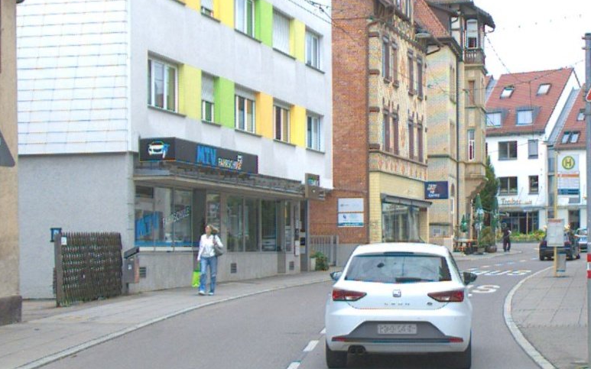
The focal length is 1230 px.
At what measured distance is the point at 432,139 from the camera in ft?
236

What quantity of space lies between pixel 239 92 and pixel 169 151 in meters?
8.21

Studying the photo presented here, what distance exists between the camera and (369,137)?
185 ft

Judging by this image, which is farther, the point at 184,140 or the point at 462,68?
the point at 462,68

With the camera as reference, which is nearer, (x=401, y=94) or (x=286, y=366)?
(x=286, y=366)

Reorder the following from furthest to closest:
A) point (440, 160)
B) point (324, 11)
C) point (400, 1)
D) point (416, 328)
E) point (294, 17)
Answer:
point (440, 160) → point (400, 1) → point (324, 11) → point (294, 17) → point (416, 328)

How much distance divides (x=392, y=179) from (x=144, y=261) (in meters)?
27.1

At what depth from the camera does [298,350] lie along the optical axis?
17.0 m

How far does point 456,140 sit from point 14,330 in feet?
186

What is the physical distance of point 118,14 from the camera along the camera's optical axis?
32184 mm

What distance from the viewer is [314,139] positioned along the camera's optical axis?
157 feet

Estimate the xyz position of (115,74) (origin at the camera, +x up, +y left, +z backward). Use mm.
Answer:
(2643, 4521, -32086)

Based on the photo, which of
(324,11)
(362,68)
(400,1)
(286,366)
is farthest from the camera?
(400,1)

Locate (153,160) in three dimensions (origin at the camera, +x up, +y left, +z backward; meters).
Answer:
(0.59, 3.63, -32.28)

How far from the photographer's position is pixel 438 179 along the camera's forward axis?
71.6 m

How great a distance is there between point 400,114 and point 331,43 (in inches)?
451

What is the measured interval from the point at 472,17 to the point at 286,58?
35.3 m

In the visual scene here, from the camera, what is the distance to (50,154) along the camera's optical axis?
3259 cm

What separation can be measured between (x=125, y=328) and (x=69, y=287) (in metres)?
6.82

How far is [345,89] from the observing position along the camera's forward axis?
5690 cm

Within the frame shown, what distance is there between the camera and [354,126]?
2233 inches

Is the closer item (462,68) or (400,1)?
(400,1)

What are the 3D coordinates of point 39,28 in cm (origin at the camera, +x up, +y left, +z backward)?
(381, 653, -3277)
